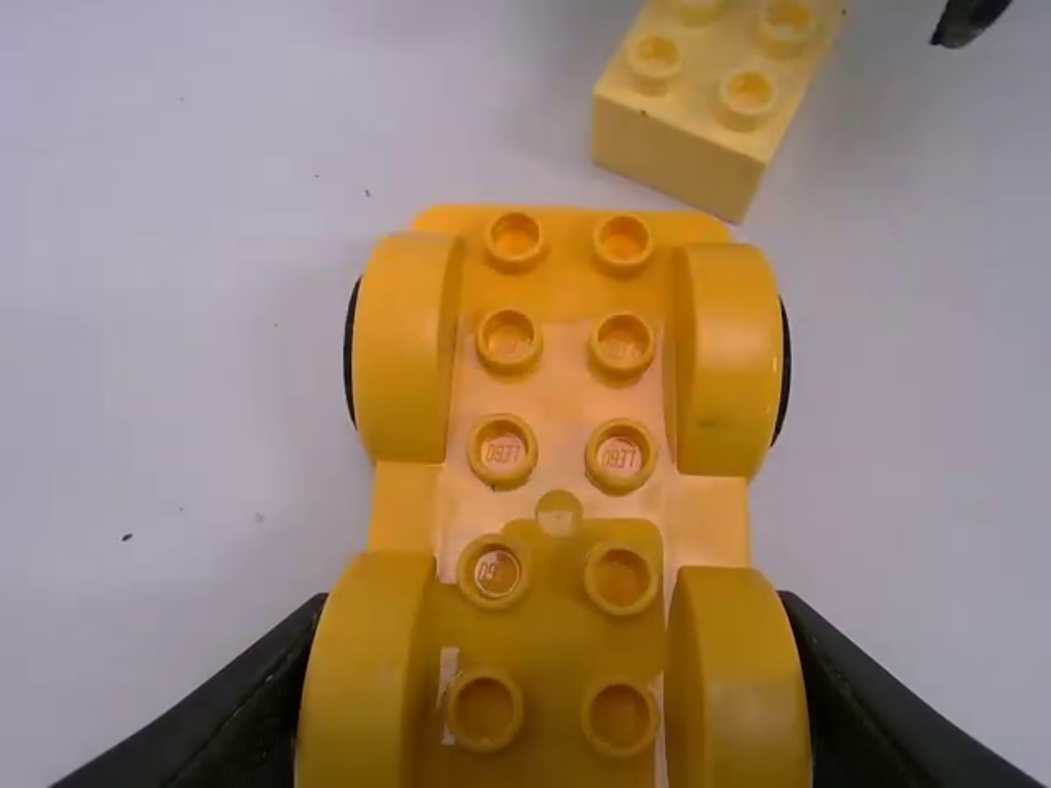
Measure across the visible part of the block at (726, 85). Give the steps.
True size ~ 3.1 cm
Edge pixels: (629, 35), (791, 118)
Apparent size = sqrt((791 - 629)**2 + (118 - 35)**2) = 182 px
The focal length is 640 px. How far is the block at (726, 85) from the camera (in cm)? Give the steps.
Depth = focal length * true size / apparent size = 640 * 3.1 / 182 = 10.9 cm
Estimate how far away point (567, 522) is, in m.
0.086
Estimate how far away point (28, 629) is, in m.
0.105
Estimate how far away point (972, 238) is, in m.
0.118
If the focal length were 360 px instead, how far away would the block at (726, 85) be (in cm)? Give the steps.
Depth = focal length * true size / apparent size = 360 * 3.1 / 182 = 6.1 cm
